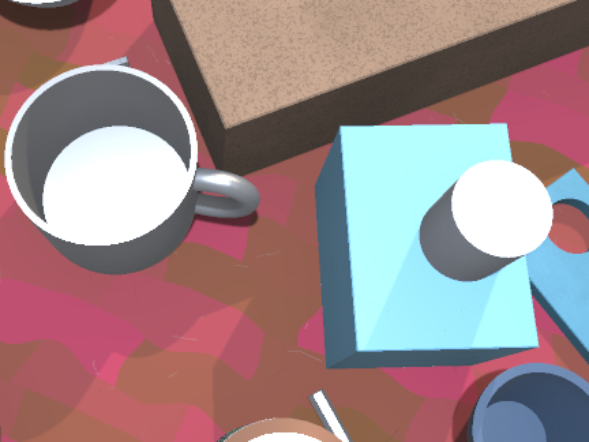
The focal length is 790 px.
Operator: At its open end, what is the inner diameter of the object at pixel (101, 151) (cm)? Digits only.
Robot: 7
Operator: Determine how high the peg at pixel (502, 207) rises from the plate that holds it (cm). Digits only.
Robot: 4
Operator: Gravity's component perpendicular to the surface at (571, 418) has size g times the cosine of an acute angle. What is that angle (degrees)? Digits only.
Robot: 75
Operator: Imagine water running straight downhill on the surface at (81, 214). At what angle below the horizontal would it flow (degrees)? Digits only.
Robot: 0
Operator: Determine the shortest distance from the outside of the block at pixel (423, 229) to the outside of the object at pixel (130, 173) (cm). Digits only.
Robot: 3
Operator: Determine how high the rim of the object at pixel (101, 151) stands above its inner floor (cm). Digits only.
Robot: 6
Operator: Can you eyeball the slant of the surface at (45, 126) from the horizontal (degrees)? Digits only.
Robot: 89
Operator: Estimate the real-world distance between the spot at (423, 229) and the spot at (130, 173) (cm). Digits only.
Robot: 15
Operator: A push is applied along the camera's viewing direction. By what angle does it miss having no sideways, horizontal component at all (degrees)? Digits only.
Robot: 16
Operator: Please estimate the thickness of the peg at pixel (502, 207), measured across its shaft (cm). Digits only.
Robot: 3
